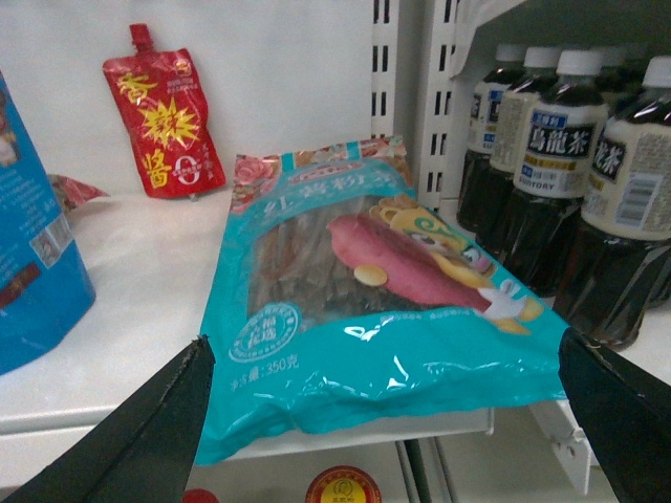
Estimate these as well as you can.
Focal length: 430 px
How far would I have to move to get from the teal plastic noodle packet @ <367, 346> to pixel <201, 36> in a straight line (cm)?
Answer: I'd say 39.6 centimeters.
How far would I have to move to get from pixel <387, 467> to pixel <407, 214> in a straight line (cm)?
Answer: I'd say 36.4 centimeters.
How far would I have to move to get from pixel <236, 456> to pixel <318, 340> in a straight line (cm)?
Answer: I'd say 7.2 centimeters.
How far would I have to move to get from pixel <171, 337> to pixel <153, 457> in a straight line (cm)?
Answer: I'd say 22.6 centimeters.
